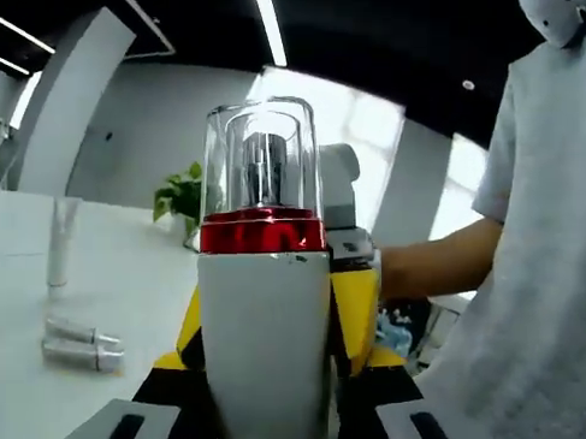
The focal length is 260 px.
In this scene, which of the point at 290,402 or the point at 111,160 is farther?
the point at 111,160

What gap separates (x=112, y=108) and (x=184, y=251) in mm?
3130

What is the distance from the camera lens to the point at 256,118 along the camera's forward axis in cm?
7.7

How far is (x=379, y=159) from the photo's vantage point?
2547 millimetres

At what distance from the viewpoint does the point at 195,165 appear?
3.856ft

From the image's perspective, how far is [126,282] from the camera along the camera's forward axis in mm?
501

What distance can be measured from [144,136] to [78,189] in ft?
4.135

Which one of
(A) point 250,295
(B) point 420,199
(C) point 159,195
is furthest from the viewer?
(B) point 420,199

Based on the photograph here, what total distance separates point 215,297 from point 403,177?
9.060 ft

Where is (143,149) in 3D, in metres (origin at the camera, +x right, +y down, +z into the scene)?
(-1.769, -0.856, 2.603)

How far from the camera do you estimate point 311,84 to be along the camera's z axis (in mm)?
2635

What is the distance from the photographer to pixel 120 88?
105.50 inches

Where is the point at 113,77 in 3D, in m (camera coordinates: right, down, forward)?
(-2.656, -2.196, 2.701)

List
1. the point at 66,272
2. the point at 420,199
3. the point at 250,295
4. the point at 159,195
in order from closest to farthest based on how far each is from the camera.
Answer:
the point at 250,295 < the point at 66,272 < the point at 159,195 < the point at 420,199

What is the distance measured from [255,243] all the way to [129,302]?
1.662 ft

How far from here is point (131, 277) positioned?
53.4 cm

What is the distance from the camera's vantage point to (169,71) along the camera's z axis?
2.696 meters

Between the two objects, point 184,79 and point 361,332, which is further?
point 184,79

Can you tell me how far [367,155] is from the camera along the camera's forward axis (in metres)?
2.557

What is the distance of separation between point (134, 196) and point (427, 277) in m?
3.080

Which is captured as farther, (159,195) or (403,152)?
(403,152)

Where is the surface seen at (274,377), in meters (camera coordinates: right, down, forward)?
(-0.005, 0.045, 0.064)
